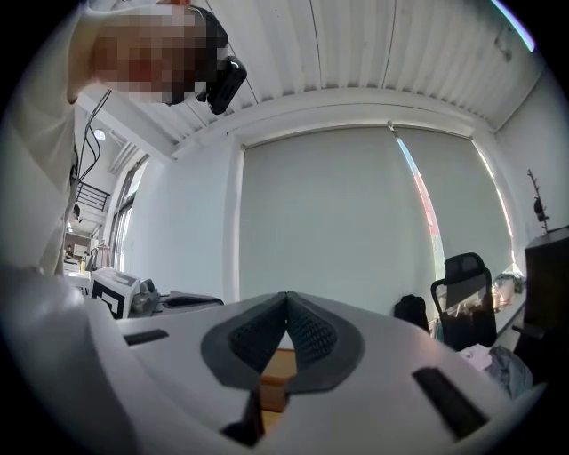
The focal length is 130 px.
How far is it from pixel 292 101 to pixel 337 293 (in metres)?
1.947

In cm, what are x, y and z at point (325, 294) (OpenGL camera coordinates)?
(31.4, -53.6, -97.6)

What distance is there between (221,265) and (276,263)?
17.52 inches

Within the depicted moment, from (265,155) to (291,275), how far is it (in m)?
1.309

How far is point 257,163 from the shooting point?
1418 mm

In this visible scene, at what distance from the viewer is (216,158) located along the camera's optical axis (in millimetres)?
1339

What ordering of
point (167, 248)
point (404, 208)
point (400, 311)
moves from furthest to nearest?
point (167, 248), point (404, 208), point (400, 311)

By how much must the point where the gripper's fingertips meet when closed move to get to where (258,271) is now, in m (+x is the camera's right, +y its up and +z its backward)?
(-0.236, -0.339, -1.027)

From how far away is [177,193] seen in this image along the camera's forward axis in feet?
4.578

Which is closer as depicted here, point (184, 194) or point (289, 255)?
point (289, 255)

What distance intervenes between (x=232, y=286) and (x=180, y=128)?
2214 millimetres

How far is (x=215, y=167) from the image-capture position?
1.299 metres

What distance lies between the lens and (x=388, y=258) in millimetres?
930

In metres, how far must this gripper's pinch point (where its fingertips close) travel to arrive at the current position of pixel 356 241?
1.084

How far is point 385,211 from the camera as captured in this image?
1017 millimetres

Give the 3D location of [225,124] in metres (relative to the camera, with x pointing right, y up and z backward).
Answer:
(-0.733, 1.236, -1.317)

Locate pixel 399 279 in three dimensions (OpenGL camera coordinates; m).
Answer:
(0.932, -0.432, -0.869)

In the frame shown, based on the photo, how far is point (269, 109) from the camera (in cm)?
121.3

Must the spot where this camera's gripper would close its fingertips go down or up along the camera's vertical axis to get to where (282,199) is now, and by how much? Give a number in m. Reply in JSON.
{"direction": "up", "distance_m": 0.310}

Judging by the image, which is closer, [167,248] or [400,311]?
[400,311]

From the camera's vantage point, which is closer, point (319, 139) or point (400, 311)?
point (400, 311)

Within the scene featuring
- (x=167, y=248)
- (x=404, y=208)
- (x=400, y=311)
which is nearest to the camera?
(x=400, y=311)

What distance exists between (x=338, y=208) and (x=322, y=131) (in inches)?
38.07

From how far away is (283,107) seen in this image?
120.1 cm

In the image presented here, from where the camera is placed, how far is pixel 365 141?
1204 mm

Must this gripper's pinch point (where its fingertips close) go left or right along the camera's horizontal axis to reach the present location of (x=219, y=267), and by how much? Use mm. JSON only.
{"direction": "left", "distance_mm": 530}

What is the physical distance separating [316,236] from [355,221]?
0.350 meters
